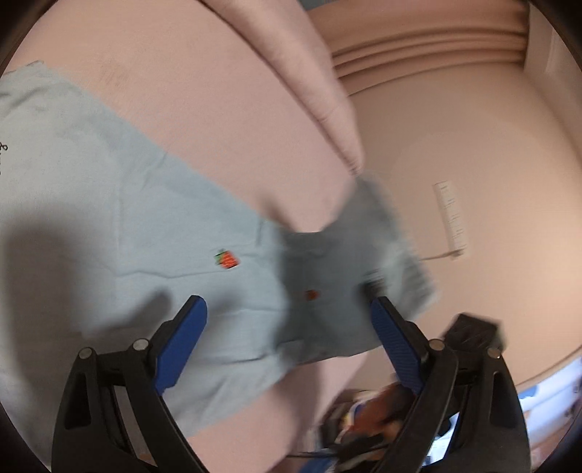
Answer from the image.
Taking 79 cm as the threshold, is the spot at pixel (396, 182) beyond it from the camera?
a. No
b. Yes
b
